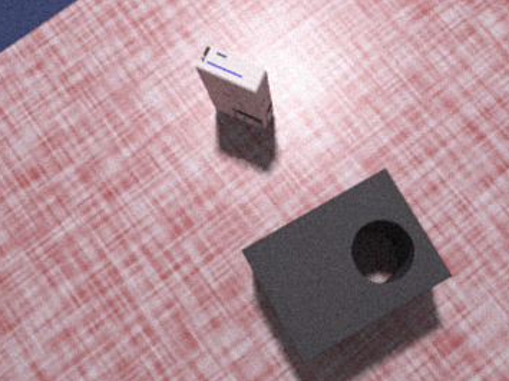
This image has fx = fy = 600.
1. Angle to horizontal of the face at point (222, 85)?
89°.
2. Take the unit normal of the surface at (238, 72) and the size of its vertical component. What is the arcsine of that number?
90°.
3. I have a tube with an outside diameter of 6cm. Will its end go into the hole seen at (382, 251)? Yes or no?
No.
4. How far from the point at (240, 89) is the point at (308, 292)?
10cm.
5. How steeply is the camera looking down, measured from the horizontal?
79°.
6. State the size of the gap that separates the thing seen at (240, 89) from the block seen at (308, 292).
6cm.
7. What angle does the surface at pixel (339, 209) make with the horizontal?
0°.
